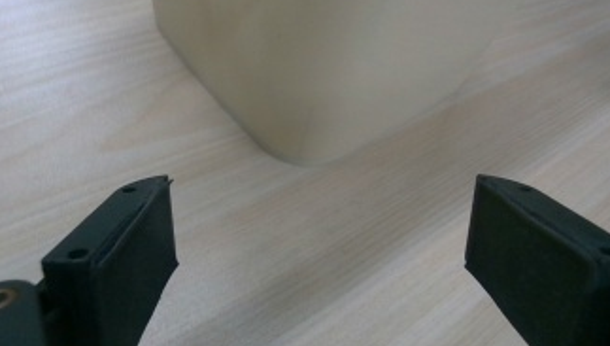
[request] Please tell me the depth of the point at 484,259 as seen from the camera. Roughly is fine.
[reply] 4 inches
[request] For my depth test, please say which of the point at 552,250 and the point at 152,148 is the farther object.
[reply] the point at 152,148
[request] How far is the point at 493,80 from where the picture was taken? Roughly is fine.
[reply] 10 inches
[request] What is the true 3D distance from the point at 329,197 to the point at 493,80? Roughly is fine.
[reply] 6 inches
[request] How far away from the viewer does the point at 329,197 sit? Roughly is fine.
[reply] 7 inches
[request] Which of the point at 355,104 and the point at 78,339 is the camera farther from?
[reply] the point at 355,104
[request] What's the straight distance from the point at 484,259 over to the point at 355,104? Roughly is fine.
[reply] 3 inches
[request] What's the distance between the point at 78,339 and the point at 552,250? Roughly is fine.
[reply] 3 inches
